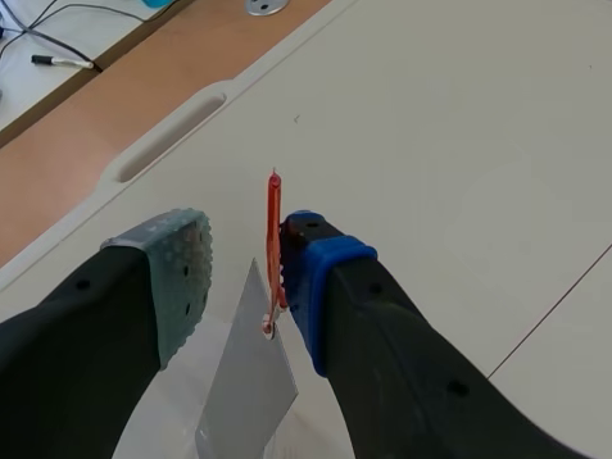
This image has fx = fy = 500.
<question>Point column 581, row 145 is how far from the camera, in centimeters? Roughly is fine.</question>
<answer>30 cm from the camera.</answer>
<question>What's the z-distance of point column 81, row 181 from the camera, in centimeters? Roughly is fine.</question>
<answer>Maybe 69 cm.</answer>
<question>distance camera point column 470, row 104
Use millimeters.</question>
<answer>Somewhere near 330 mm.</answer>
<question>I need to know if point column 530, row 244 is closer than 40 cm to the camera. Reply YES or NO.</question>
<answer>YES</answer>
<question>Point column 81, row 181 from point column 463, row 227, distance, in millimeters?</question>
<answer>I'd say 572 mm.</answer>
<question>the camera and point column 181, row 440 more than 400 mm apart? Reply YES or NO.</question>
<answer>NO</answer>
